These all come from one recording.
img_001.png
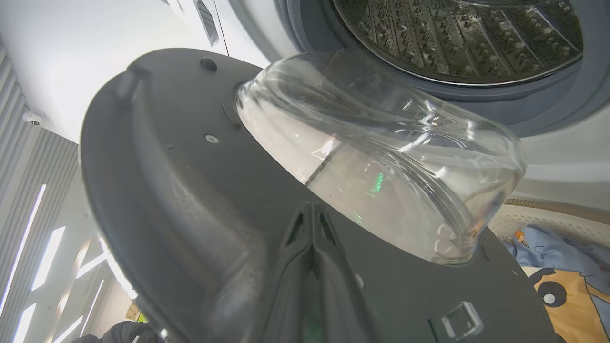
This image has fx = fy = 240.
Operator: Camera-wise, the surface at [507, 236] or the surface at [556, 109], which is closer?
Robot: the surface at [556, 109]
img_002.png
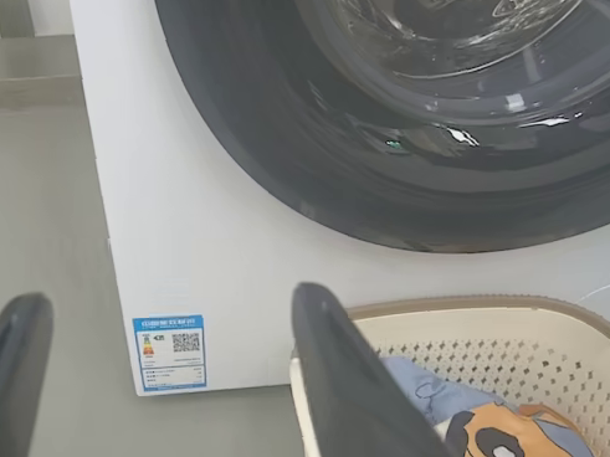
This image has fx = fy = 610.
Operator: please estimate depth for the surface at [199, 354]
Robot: around 22.7 inches
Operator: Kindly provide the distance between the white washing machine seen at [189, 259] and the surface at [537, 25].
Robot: around 12.8 inches
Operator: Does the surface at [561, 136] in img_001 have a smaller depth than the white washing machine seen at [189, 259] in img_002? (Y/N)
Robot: Y
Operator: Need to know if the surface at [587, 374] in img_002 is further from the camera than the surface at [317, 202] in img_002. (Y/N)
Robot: Y
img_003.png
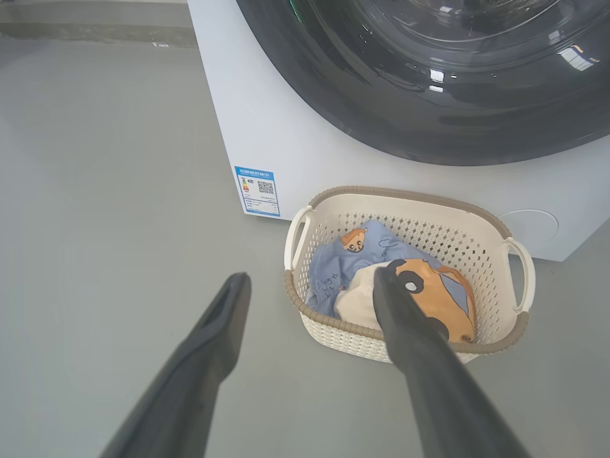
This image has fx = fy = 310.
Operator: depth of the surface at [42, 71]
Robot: around 40.9 inches
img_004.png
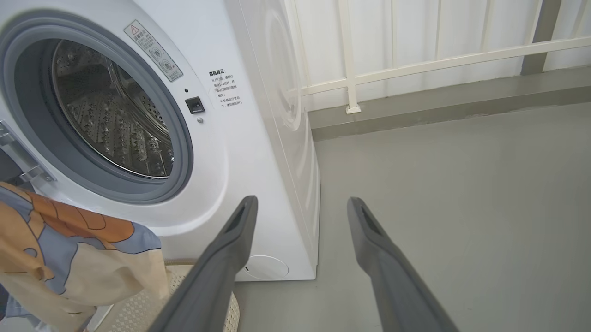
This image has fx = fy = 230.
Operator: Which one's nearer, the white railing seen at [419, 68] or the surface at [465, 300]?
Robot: the surface at [465, 300]
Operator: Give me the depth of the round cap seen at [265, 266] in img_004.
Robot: around 19.3 inches
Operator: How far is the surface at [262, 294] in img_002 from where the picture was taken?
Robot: around 21.6 inches
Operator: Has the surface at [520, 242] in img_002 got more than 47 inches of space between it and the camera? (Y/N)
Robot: N
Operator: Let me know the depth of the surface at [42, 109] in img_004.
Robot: around 15.1 inches
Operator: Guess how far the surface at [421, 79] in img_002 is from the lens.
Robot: around 19.1 inches
